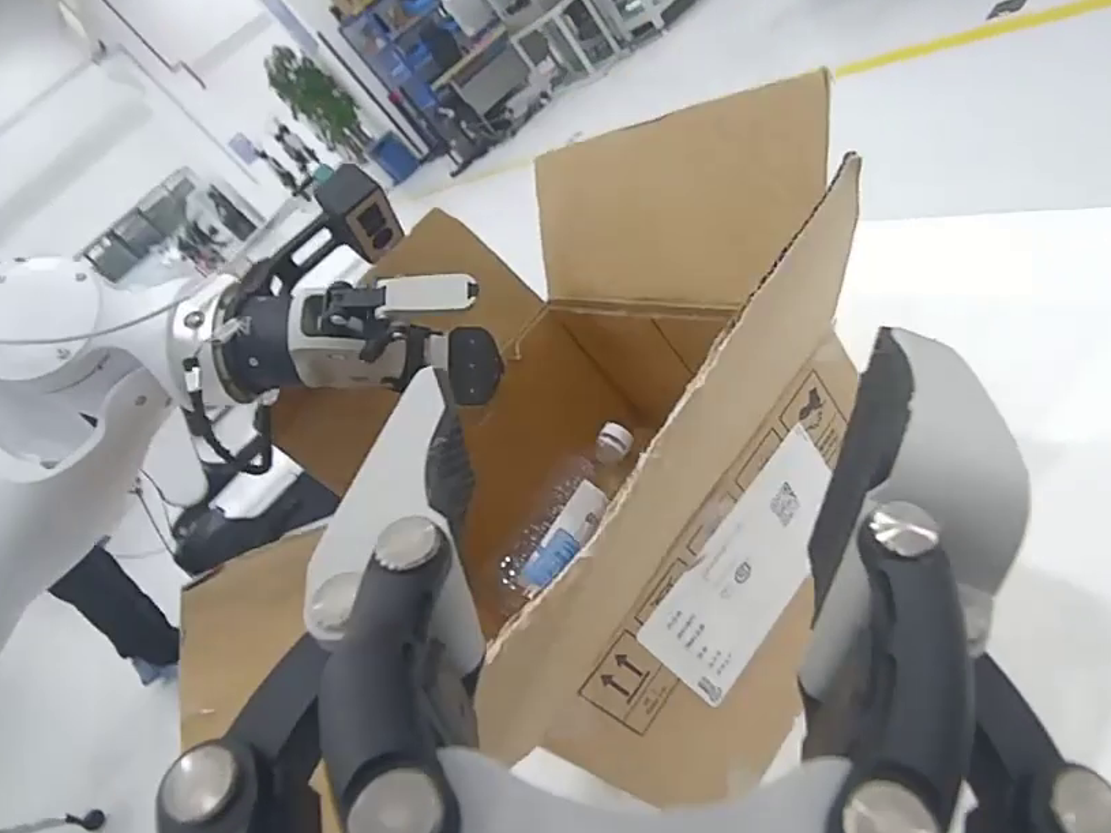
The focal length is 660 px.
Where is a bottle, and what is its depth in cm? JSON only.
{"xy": [522, 561], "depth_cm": 51.6}
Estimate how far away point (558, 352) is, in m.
0.54
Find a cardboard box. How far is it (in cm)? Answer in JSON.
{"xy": [698, 246], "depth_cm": 39.3}
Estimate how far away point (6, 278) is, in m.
0.34
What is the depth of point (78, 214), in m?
6.06
